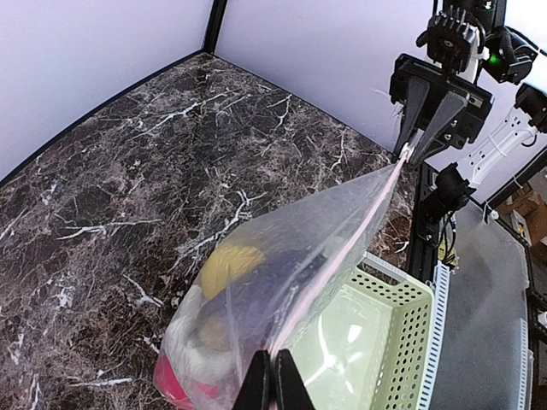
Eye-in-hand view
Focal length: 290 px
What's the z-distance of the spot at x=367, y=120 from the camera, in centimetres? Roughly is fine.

about 78 centimetres

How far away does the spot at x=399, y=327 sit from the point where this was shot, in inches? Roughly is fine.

about 17 inches

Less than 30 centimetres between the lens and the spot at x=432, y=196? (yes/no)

no

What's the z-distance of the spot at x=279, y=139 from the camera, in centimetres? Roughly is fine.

about 63 centimetres

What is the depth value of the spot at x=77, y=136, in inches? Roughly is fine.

about 19 inches

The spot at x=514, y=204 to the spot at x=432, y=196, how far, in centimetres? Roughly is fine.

about 301 centimetres

